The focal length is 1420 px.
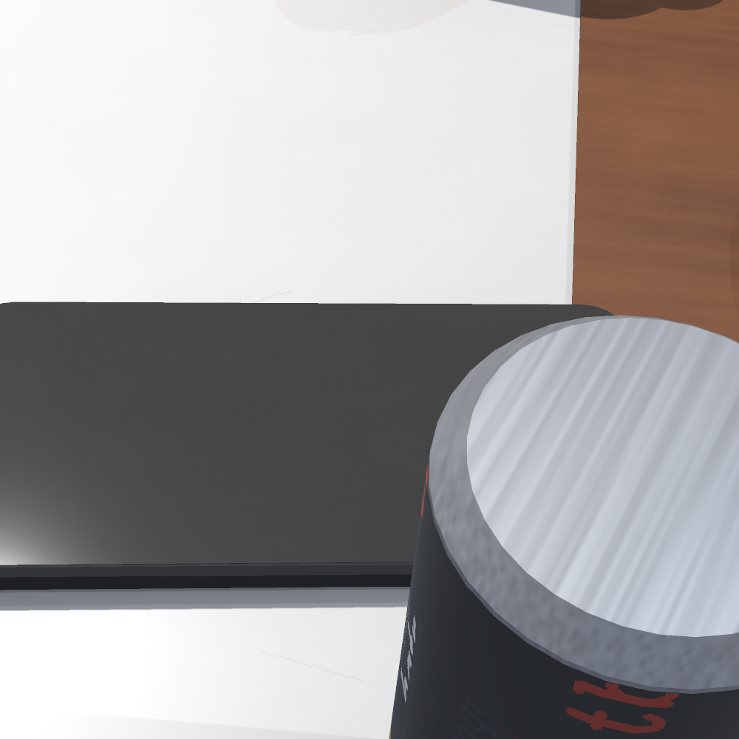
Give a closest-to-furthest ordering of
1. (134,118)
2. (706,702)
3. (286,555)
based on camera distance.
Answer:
(706,702)
(286,555)
(134,118)

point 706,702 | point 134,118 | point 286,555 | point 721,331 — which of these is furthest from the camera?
point 134,118

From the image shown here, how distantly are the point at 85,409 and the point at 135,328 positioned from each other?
26 mm

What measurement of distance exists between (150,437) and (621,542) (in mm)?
179

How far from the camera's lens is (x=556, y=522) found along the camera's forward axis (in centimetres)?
15.7

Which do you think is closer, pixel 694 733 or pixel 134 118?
pixel 694 733

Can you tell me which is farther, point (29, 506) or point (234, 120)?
point (234, 120)

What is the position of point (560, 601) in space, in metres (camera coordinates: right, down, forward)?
(0.020, 0.025, 0.151)

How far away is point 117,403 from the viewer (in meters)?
0.323

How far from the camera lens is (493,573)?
155 millimetres

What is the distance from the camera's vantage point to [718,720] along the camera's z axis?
6.16 inches

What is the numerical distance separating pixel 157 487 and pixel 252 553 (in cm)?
2.7

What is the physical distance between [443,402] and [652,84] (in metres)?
0.146

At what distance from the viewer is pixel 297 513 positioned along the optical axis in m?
0.307

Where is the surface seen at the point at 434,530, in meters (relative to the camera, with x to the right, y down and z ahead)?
(0.007, 0.019, 0.163)

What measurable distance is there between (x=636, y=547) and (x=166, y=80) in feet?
0.949

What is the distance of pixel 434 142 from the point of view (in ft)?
1.312

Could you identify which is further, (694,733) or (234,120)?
(234,120)

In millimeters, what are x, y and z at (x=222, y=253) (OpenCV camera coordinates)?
(-38, -30, 368)

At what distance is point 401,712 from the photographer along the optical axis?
0.203 m

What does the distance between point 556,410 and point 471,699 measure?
0.120ft

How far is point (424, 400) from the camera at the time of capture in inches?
12.94

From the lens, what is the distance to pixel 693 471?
0.535 feet
